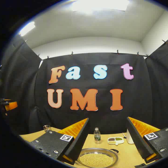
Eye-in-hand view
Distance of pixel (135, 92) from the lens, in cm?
The z-distance from the camera to pixel (135, 92) is 84.6 cm.
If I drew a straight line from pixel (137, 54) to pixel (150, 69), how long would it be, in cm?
As the crow flies, pixel (137, 54) to pixel (150, 69) is 40.2 cm.
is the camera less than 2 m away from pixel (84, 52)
Yes.
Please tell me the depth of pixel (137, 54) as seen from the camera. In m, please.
The z-distance from the camera to pixel (137, 54) is 0.988 m.
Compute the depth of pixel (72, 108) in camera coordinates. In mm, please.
Measured from the camera, pixel (72, 108) is 953 mm away.
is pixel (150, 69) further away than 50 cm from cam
Yes.
